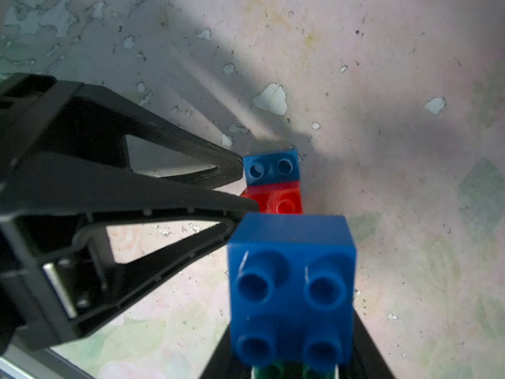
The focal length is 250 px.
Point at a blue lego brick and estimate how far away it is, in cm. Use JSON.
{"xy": [269, 168], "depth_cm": 14.1}
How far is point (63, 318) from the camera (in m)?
0.08
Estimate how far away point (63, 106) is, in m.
0.09
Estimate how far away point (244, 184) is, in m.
0.16
